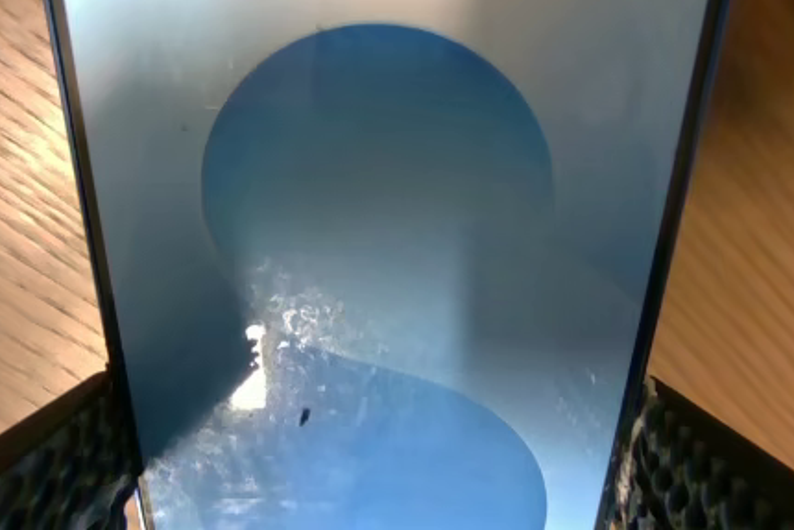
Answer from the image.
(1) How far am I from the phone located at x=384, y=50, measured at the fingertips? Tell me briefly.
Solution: Measured from the fingertips, the phone located at x=384, y=50 is 5.7 centimeters away.
